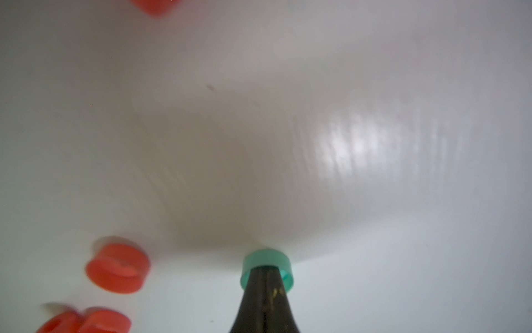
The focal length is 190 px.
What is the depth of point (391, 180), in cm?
7.3
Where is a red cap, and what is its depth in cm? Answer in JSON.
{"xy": [117, 269], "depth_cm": 9.5}
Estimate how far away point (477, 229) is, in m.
0.084
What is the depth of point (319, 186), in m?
0.075
